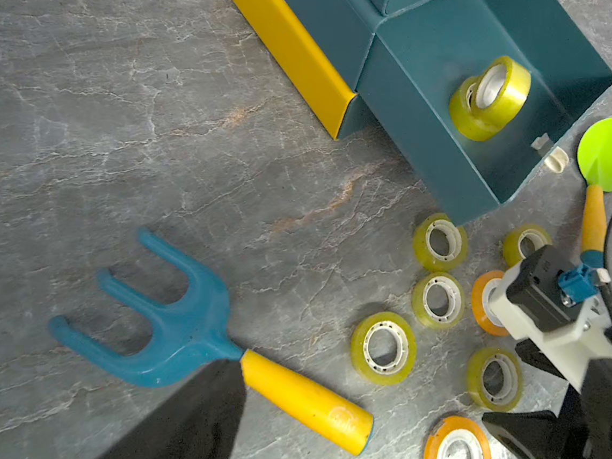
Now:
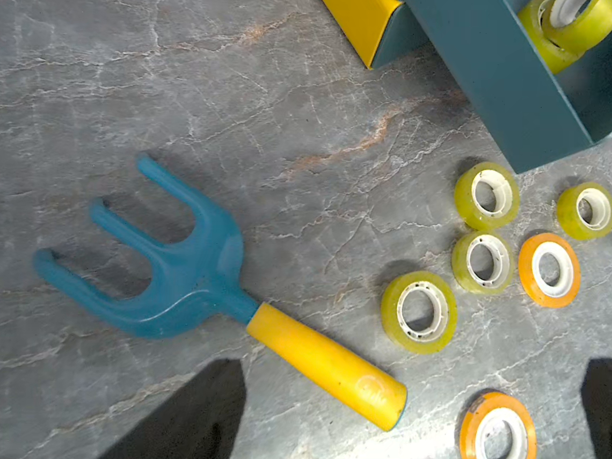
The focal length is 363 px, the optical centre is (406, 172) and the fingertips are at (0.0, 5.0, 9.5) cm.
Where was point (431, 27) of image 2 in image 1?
[379, 114]
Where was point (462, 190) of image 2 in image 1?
[419, 238]
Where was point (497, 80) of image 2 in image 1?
[430, 156]
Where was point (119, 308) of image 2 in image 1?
[124, 362]
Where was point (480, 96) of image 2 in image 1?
[420, 167]
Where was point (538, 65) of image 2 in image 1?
[455, 148]
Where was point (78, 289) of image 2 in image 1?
[89, 348]
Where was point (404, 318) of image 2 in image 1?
[371, 355]
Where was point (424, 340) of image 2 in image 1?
[388, 373]
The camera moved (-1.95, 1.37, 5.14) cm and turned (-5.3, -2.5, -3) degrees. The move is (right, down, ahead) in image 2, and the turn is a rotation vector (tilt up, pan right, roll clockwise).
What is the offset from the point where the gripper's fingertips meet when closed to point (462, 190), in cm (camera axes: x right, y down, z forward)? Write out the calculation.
In image 1: (419, 238)
Lens distortion: small
Without the rotation = (419, 238) rotated by (5.3, 2.5, 3) degrees = (432, 205)
Parallax in x = 432 - 462 = -30 px
Pixels from centre = 432 - 406 = 26 px
Depth = (focal length * move right - pixels from centre * move ahead) / parallax = (363 * (-1.95) - 26 * 5.14) / (-30) = (-707.85 - 133.64) / (-30) = -841.49 / (-30) = 28.0 cm
Right of the camera = (x - centre x) * depth / focal length = (462 - 406) * 28.0 / 363 = 4.3 cm
Down from the camera = (y - centre y) * depth / focal length = (190 - 172) * 28.0 / 363 = 1.4 cm
Offset = (right, down, depth) - fingertips = (4.3, 1.4, 28.0) - (0.0, 5.0, 9.5) = (4.3, -3.6, 18.5) cm
Between the fingers? no
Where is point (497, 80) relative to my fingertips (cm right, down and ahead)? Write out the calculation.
In image 1: (430, 156)
Lens distortion: small
Without the rotation = (430, 156) rotated by (5.3, 2.5, 3) degrees = (448, 124)
Parallax in x = 448 - 497 = -49 px
Pixels from centre = 448 - 406 = 42 px
Depth = (focal length * move right - pixels from centre * move ahead) / parallax = (363 * (-1.95) - 42 * 5.14) / (-49) = (-707.85 - 215.88) / (-49) = -923.73 / (-49) = 18.9 cm
Right of the camera ≈ 4.8 cm
Down from the camera ≈ -4.5 cm
Offset = (right, down, depth) - fingertips = (4.8, -4.5, 18.9) - (0.0, 5.0, 9.5) = (4.8, -9.5, 9.4) cm
Between the fingers? no
